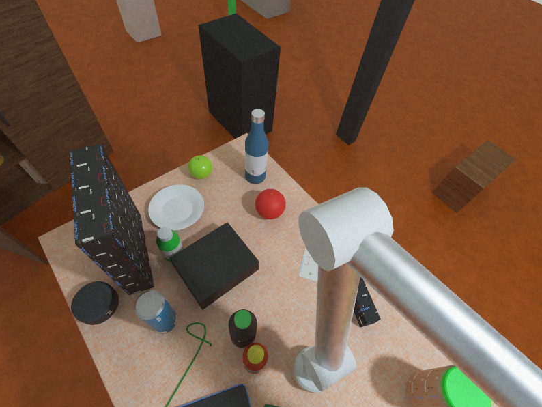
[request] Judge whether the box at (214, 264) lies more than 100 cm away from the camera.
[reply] no
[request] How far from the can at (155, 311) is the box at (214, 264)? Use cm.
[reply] 17.1
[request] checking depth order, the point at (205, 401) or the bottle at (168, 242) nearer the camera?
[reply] point at (205, 401)
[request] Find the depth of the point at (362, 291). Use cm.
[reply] 68.7
